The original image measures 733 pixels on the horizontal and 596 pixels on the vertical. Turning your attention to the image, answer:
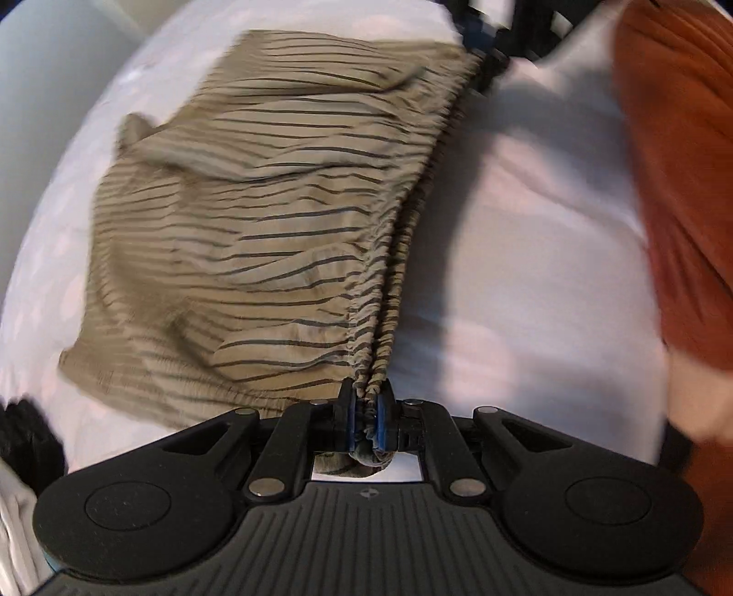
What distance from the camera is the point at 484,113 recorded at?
23.6 cm

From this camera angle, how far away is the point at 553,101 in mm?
222

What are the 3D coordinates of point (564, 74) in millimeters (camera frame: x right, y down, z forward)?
(184, -215, 226)

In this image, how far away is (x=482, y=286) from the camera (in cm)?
20.5

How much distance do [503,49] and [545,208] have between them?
0.418 ft

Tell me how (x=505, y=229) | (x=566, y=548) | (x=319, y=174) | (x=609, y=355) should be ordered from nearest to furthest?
(x=566, y=548) → (x=609, y=355) → (x=505, y=229) → (x=319, y=174)

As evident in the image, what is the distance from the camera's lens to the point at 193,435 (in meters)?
0.075

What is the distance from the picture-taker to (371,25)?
12.47 inches

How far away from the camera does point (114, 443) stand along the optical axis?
0.254 meters

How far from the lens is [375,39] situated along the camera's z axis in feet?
0.997

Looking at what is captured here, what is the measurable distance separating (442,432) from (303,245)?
0.184 metres

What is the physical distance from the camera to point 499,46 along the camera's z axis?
186 millimetres

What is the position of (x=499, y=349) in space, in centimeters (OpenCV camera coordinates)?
(7.9, 2.8, 19.3)

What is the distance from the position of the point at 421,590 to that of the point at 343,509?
21mm

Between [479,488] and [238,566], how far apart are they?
0.046 meters

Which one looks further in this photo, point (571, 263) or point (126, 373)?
point (126, 373)

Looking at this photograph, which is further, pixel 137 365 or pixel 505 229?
pixel 137 365

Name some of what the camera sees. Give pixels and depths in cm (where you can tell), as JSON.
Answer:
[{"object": "white bedsheet", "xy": [541, 257], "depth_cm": 19.7}, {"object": "orange cloth", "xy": [678, 161]}]
